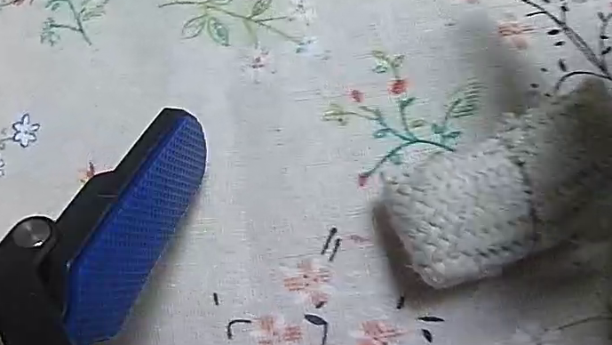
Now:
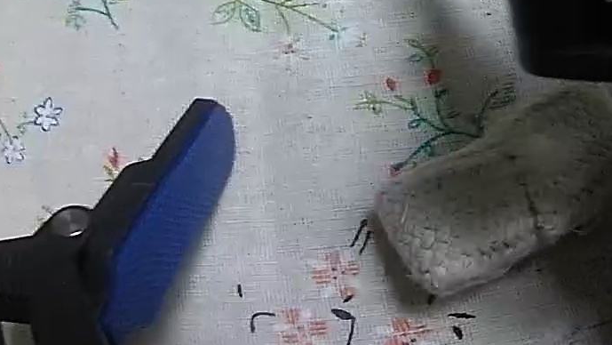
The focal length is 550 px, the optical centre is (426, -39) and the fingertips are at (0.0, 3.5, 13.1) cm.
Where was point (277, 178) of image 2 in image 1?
[247, 188]
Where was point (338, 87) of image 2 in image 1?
[305, 99]
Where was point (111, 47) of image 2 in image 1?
[85, 63]
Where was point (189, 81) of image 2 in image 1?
[160, 94]
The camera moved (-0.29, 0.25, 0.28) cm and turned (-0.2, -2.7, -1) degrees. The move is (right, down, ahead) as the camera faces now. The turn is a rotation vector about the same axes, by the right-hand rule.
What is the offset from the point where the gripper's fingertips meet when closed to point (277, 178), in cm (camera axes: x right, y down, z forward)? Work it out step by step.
Same point in image 1: (247, 188)
Lens distortion: too large to triangulate
Depth by eye ≈ 11.1 cm
Right of the camera ≈ -3.3 cm
Down from the camera ≈ 4.8 cm
Offset = (right, down, depth) - fingertips = (-3.3, 4.8, 11.1) - (0.0, 3.5, 13.1) = (-3.3, 1.3, -2.0) cm
Is that point where the fingertips would close? maybe
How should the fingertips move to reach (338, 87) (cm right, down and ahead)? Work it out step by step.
Same point in image 1: (305, 99)
Lens distortion: small
Corrected for the turn = (305, 99) rotated by (0.2, 2.7, 1) degrees = (330, 94)
Shift in x = 330 - 338 = -8 px, too small to triangulate
Depth by eye ≈ 12.6 cm
Right of the camera = (x - centre x) × depth / focal length = (338 - 426) × 12.6 / 550 = -2.0 cm
Down from the camera = (y - centre y) × depth / focal length = (87 - (-39)) × 12.6 / 550 = 2.9 cm
Offset = (right, down, depth) - fingertips = (-2.0, 2.9, 12.6) - (0.0, 3.5, 13.1) = (-2.0, -0.6, -0.5) cm
Is that point where the fingertips would close? maybe
